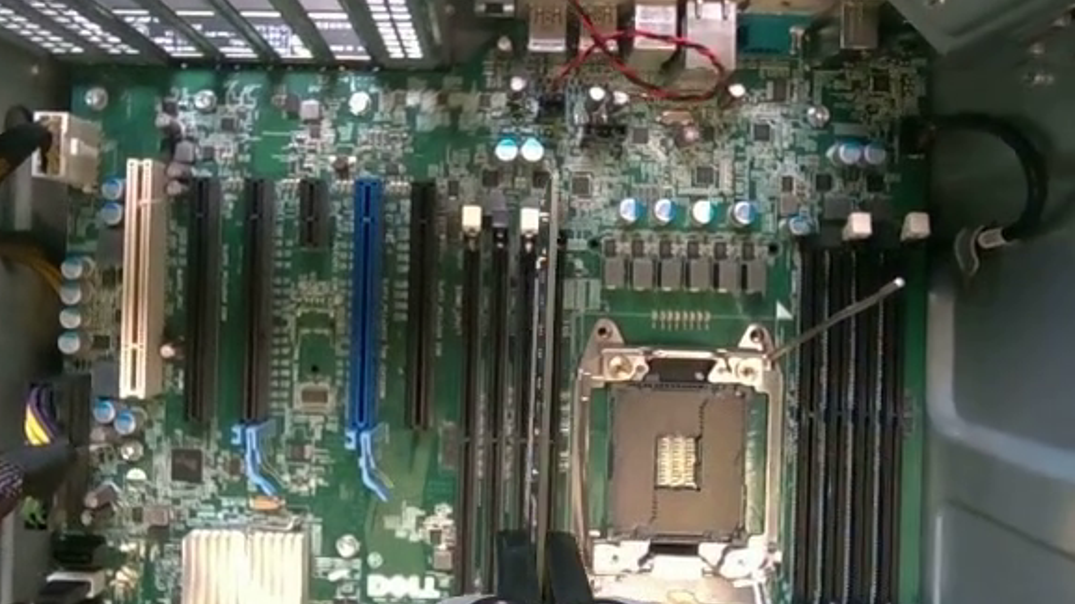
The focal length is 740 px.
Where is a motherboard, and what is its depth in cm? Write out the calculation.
Position in the image: (390, 315)
Endpoints: (62, 349), (922, 328)
Span in the image = √((922 - 62)² + (349 - 328)²) = 860 px
Real span ≈ 31.7 cm
Distance from the camera = focal length × real span / span in the image = 740 × 31.7 / 860 = 27.3 cm
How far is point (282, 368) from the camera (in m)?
0.28
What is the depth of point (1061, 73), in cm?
20.6
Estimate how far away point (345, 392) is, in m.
0.28
